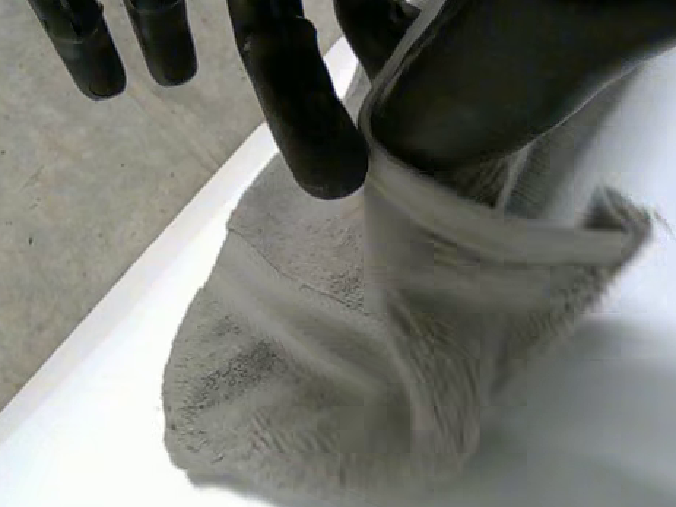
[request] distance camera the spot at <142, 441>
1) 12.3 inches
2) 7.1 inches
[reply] 1
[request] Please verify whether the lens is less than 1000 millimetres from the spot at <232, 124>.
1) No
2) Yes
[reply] 2
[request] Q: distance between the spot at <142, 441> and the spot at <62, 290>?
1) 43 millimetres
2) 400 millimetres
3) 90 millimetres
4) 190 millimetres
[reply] 2
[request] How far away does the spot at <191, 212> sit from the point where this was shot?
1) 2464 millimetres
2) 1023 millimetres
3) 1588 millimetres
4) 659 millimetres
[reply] 4
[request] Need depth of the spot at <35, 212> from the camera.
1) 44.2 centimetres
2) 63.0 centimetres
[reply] 2
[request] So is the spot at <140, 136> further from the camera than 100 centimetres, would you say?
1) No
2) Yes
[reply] 1
